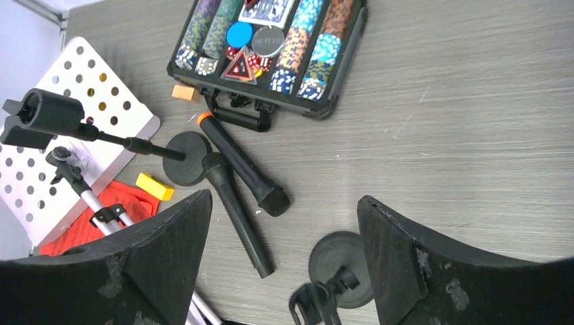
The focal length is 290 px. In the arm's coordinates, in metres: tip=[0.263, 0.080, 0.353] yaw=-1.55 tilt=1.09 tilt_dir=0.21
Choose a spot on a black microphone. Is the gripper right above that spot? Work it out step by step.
Black microphone: pixel (216, 167)
Where the gripper would land: (359, 209)
Offset right in the image: about -0.236 m
Offset up in the image: about 0.071 m
Image right, in the arm's axes = (cos(yaw), sin(yaw)) = (cos(-1.55), sin(-1.55)) = (0.021, -1.000)
Image up, in the arm's axes = (-sin(yaw), cos(yaw)) = (1.000, 0.021)
Move = offset right * image right + offset up * image up = -0.236 * (0.021, -1.000) + 0.071 * (1.000, 0.021) = (0.066, 0.237) m
New position = tip + move = (0.263, 0.080) + (0.066, 0.237) = (0.329, 0.317) m
Distance to move = sqrt(0.066^2 + 0.237^2) = 0.246 m
Lined up (within 0.02 m)? 0.246 >= 0.02, so no
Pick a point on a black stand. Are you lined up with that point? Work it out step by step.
Black stand: pixel (32, 125)
Where the gripper would land: (359, 209)
Offset right in the image: about -0.288 m
Offset up in the image: about 0.078 m
Image right, in the arm's axes = (cos(yaw), sin(yaw)) = (cos(-1.55), sin(-1.55)) = (0.021, -1.000)
Image up, in the arm's axes = (-sin(yaw), cos(yaw)) = (1.000, 0.021)
Move = offset right * image right + offset up * image up = -0.288 * (0.021, -1.000) + 0.078 * (1.000, 0.021) = (0.072, 0.290) m
New position = tip + move = (0.263, 0.080) + (0.072, 0.290) = (0.335, 0.370) m
Distance to move = sqrt(0.072^2 + 0.290^2) = 0.299 m
Lined up (within 0.02 m)? 0.299 >= 0.02, so no
